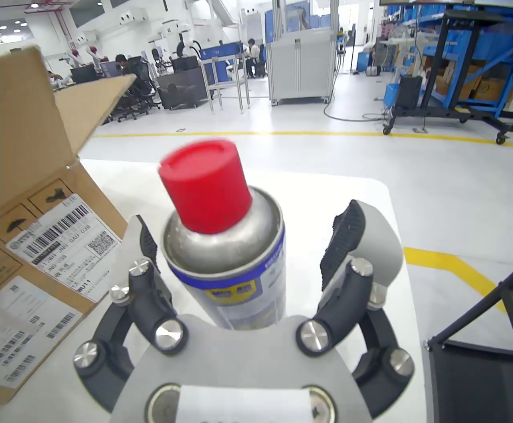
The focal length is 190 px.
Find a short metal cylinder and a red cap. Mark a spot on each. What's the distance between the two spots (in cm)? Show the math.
Short metal cylinder: pixel (232, 270), depth ≈ 8.3 cm
Red cap: pixel (202, 176), depth ≈ 6.9 cm
Gap in the image plane ≈ 4.0 cm
Depth gap = 8.3 − 6.9 = 1.4 cm
Total distance = √(gap in the image plane² + depth gap²) = √(4.0² + 1.4²) = 4.2 cm
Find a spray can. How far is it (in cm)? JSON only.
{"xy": [223, 237], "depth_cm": 8.6}
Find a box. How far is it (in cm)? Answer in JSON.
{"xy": [61, 231], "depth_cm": 18.9}
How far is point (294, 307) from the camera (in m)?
0.202
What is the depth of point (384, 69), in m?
4.221
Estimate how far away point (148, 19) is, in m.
4.727
